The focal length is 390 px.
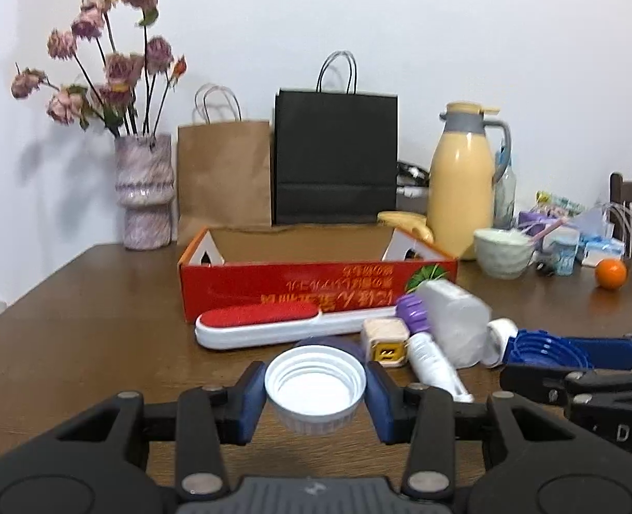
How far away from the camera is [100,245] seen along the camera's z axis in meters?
0.792

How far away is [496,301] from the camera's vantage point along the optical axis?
507 millimetres

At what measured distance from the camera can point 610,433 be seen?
92 mm

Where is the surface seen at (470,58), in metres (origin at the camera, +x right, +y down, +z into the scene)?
(0.400, -0.522, 0.857)

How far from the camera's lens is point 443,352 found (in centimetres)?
33.6

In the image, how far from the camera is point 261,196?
797mm

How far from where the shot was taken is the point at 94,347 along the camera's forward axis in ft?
1.159

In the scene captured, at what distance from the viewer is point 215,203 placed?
795 millimetres

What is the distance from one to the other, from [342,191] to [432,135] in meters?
0.307

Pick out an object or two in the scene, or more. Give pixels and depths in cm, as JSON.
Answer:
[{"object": "black paper bag", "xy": [335, 158], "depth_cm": 77.1}, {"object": "bowl", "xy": [503, 254], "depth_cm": 58.9}, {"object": "yellow jug", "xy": [462, 184], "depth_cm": 69.2}, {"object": "brown paper bag", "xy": [224, 174], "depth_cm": 78.7}, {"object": "orange", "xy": [611, 275], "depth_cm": 54.4}, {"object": "vase", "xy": [146, 189], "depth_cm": 71.6}]

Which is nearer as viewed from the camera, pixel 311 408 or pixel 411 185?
pixel 311 408

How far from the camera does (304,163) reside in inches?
30.19

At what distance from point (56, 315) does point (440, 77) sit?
37.20 inches

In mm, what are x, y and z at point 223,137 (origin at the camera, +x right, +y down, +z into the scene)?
(-196, -254, 779)

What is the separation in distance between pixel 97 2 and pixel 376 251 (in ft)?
2.298

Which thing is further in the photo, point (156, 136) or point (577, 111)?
point (577, 111)

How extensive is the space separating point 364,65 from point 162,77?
0.467 m

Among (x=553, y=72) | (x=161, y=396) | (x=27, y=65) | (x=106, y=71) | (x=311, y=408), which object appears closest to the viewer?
(x=311, y=408)
